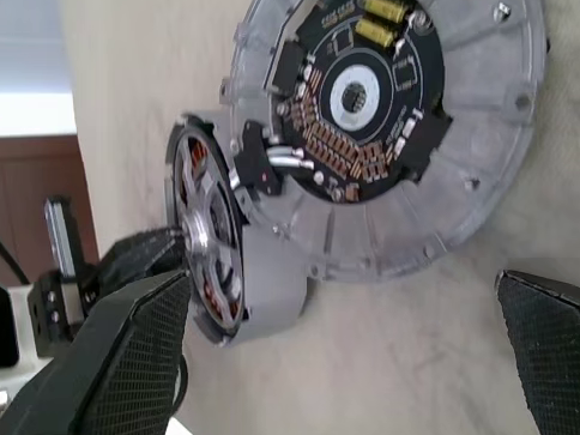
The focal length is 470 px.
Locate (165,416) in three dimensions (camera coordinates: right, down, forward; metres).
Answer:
(-0.023, 0.036, 0.085)

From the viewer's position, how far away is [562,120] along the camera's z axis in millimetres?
86

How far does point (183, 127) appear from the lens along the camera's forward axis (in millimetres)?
193

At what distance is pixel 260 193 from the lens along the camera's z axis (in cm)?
14.4

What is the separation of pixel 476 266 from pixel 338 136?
4.8cm

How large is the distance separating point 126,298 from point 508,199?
77 millimetres

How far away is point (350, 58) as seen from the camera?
117 millimetres

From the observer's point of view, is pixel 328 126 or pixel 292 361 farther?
pixel 292 361

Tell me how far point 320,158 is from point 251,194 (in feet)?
0.09

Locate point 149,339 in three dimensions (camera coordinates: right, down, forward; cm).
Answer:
(-2.3, 2.0, 7.7)

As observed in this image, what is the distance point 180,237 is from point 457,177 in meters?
0.13

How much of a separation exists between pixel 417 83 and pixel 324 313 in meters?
0.09

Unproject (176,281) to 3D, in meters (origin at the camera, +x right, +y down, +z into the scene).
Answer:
(-0.023, 0.013, 0.095)

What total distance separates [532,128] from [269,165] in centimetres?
7.3

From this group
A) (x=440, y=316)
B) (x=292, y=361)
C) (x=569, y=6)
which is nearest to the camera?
(x=569, y=6)

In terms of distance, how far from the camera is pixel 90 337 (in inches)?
2.68

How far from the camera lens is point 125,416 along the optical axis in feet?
0.22

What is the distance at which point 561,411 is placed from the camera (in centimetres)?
7.6

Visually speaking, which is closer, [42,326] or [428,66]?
[428,66]

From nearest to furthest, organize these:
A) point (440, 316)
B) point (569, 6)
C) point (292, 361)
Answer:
1. point (569, 6)
2. point (440, 316)
3. point (292, 361)

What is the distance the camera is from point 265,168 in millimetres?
139

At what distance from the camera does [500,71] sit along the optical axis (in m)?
0.09
